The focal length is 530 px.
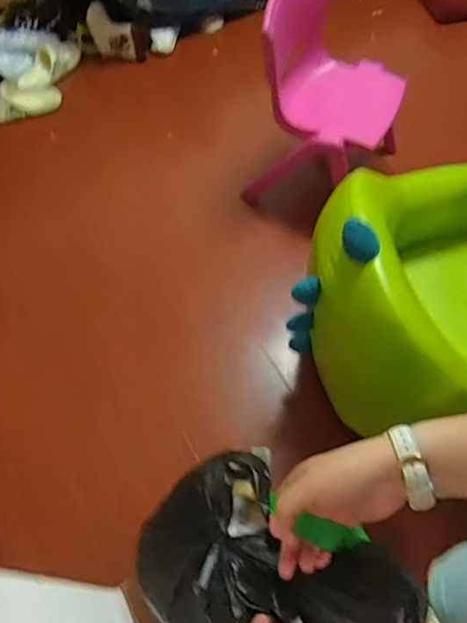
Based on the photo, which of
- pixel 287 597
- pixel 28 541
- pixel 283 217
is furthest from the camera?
pixel 283 217

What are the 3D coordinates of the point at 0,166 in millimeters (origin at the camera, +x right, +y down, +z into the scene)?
(-708, -441, 1606)

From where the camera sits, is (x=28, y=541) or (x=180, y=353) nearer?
(x=28, y=541)

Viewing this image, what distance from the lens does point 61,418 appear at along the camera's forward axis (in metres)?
1.212

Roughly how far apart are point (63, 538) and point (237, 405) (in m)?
0.450

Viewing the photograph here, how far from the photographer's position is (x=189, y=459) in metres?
1.180

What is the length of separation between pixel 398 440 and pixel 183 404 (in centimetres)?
89.8

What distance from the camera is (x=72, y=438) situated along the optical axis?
3.906 ft

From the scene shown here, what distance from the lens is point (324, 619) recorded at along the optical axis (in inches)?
16.99

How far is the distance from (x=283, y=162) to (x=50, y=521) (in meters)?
1.032

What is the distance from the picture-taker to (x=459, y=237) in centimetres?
123.6

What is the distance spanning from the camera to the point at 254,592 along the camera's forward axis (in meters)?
0.445

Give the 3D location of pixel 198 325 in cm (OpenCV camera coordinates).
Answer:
(-8.7, 3.5, 133.9)

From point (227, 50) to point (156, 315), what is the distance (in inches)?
40.45

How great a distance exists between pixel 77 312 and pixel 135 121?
0.798 metres

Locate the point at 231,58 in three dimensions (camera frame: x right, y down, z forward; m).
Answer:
(-0.005, -0.859, 1.776)

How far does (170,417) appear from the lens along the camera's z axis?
1.237 meters

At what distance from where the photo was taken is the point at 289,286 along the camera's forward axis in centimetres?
135.7

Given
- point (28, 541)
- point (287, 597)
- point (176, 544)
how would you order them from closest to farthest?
point (287, 597)
point (176, 544)
point (28, 541)

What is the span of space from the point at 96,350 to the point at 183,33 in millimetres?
1200

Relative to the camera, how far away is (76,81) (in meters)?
1.792

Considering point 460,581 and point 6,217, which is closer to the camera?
point 460,581
